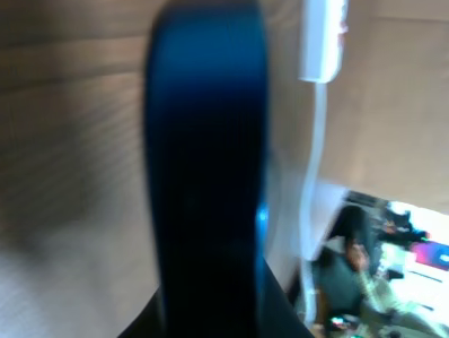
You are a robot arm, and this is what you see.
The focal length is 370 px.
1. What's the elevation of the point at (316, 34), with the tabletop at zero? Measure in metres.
0.015 m
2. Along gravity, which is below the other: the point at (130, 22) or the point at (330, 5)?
the point at (130, 22)
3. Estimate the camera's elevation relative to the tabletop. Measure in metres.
0.122 m
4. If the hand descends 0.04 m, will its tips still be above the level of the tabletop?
yep
